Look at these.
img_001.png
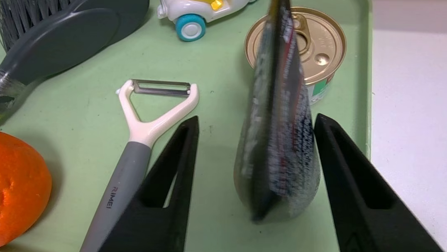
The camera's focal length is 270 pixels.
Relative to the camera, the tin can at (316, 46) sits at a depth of 17.9 centimetres.
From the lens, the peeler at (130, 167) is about 18.5 centimetres away.
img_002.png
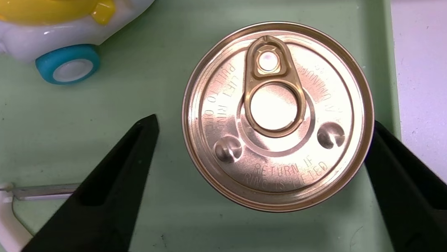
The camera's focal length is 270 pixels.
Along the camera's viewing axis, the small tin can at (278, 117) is 9.5 centimetres out.
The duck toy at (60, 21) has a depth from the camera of 10.5 centimetres.
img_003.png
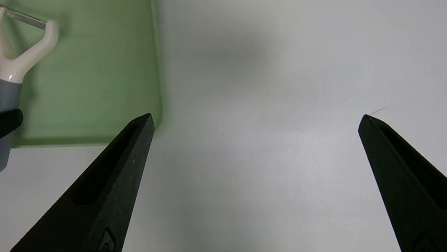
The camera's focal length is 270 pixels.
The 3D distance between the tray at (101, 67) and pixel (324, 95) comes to 21.5 centimetres.
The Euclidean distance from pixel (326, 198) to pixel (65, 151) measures 27.2 centimetres.
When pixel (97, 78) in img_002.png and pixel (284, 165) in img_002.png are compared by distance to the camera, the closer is pixel (284, 165) in img_002.png.
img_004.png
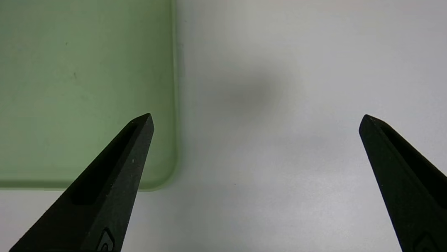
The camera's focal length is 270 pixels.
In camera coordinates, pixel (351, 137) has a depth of 25.0 centimetres.
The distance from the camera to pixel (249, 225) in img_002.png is 13.2 centimetres.
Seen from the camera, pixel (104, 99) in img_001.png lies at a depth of 23.4 centimetres.
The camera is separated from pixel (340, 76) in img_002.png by 9.6 centimetres.
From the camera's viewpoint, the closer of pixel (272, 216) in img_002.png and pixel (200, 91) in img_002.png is pixel (200, 91) in img_002.png.
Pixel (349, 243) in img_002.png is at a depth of 12.8 centimetres.
